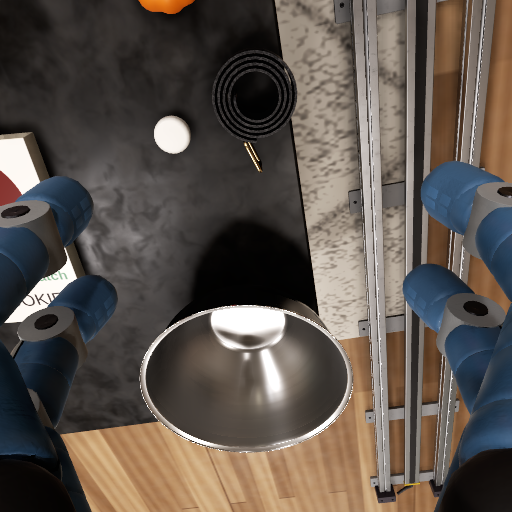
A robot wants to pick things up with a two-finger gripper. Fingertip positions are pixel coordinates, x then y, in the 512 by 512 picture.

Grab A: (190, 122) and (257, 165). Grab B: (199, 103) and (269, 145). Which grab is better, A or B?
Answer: B

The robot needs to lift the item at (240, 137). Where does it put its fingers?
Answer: [[207, 89], [280, 132]]

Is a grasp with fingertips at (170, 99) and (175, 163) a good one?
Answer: Yes

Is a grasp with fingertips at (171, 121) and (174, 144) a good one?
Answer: No

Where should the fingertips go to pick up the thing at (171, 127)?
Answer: [[149, 116], [197, 149]]

